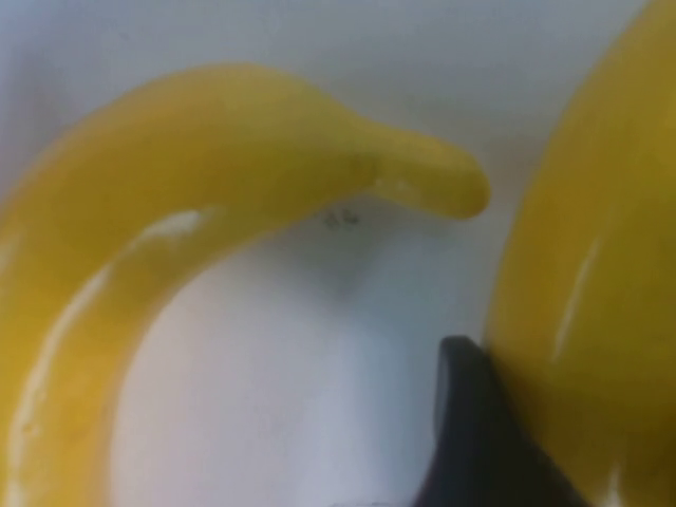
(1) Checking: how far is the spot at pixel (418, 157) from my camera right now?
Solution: Its depth is about 113 mm.
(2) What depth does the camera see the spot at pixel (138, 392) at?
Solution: Around 153 mm.
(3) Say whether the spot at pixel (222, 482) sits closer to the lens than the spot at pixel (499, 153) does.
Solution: No.
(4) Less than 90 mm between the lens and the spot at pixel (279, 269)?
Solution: No.
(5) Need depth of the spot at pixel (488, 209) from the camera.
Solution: 135 mm.
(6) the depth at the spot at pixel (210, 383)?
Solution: Its depth is about 152 mm.
